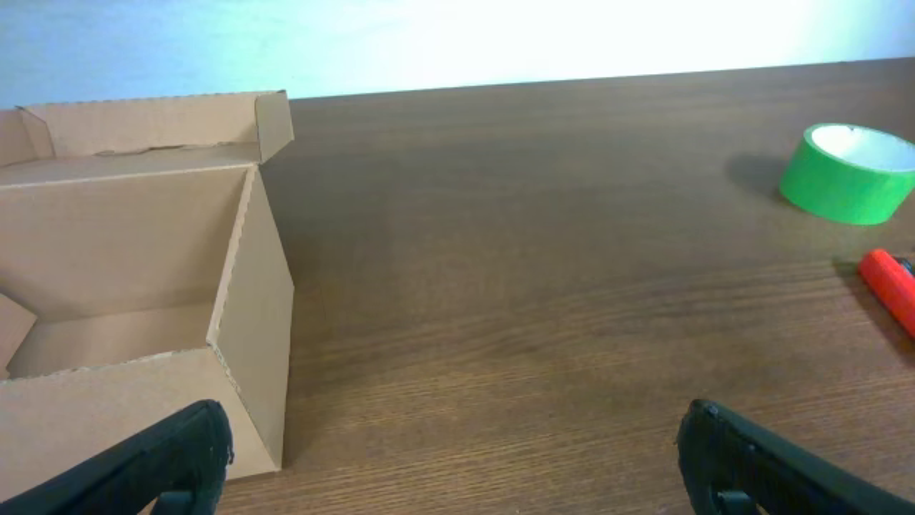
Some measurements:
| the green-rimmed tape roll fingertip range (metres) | 0.433 |
